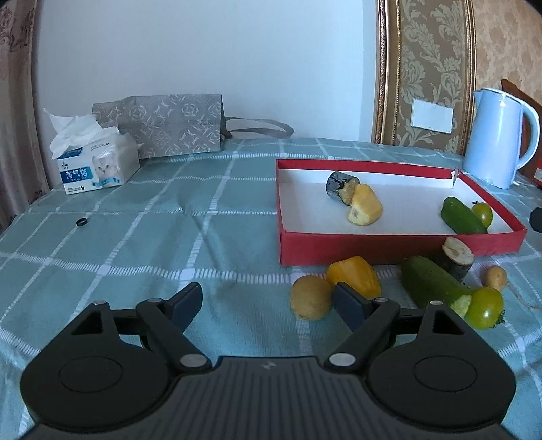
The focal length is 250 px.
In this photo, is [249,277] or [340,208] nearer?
[249,277]

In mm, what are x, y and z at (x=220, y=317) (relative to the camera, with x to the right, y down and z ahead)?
(-34, 63, 163)

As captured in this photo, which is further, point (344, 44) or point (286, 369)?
point (344, 44)

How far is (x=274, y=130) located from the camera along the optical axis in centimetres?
59.4

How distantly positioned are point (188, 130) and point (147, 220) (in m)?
0.263

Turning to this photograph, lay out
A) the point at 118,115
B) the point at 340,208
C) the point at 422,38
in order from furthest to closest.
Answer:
1. the point at 422,38
2. the point at 118,115
3. the point at 340,208

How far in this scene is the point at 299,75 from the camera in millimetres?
673

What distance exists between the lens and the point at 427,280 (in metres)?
0.155

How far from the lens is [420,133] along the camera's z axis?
66.8 cm

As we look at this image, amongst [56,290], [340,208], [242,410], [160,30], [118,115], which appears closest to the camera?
[242,410]

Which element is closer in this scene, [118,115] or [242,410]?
[242,410]

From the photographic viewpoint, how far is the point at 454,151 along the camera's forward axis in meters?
0.692

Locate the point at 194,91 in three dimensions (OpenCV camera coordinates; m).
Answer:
(-0.232, -0.418, 0.686)

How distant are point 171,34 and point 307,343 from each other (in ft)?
2.833

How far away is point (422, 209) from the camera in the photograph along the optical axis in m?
0.294

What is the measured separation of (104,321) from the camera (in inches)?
2.88

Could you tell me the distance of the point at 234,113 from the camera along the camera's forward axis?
73.0 cm

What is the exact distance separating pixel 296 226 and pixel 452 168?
0.488 m

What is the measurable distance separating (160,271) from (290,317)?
0.115 meters

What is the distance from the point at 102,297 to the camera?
0.562 ft

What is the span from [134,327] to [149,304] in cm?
1.2

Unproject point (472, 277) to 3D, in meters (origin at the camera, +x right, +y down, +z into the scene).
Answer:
(0.200, 0.051, 0.186)

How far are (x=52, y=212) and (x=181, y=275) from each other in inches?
11.46
